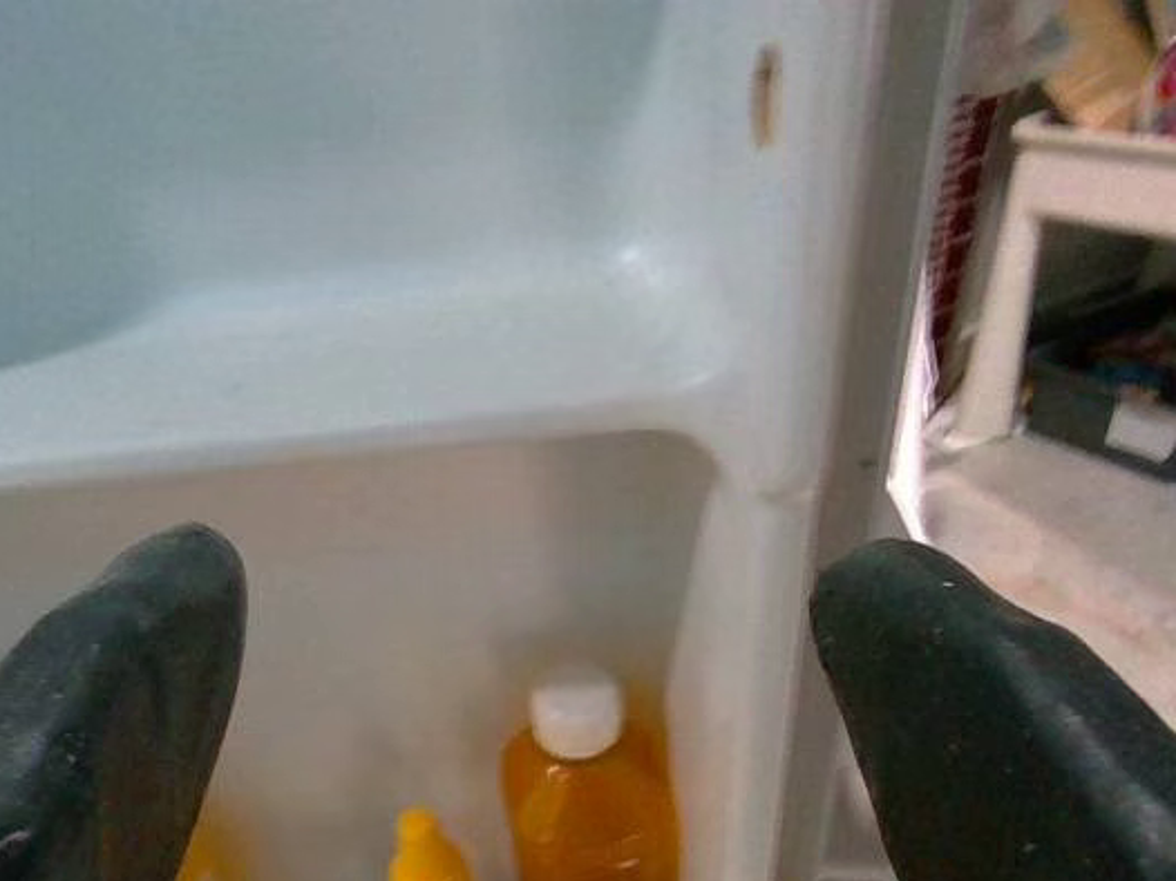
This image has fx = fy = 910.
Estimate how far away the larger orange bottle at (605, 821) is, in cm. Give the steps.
True size ≈ 5.6 cm
Edges: (513, 836), (672, 811)
Size in pixels = √((672 − 513)² + (836 − 811)²) = 161 px
Depth = focal length × true size ÷ size in pixels = 910 × 5.6 ÷ 161 = 31.7 cm
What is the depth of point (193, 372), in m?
0.21
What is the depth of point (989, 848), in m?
0.07
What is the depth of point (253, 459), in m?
0.20
